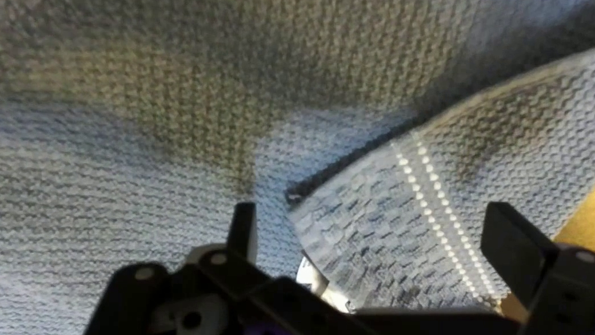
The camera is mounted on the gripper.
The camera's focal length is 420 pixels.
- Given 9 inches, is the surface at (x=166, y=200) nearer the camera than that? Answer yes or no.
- yes
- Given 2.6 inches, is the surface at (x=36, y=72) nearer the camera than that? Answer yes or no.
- no
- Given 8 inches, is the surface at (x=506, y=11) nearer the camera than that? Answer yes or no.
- yes
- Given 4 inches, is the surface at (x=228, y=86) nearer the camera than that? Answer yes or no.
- no
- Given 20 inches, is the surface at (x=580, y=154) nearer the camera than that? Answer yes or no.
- yes
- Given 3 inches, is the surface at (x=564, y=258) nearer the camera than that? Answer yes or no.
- no
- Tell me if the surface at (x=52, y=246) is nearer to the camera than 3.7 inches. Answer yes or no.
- no
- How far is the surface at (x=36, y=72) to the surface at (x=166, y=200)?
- 2.5 inches
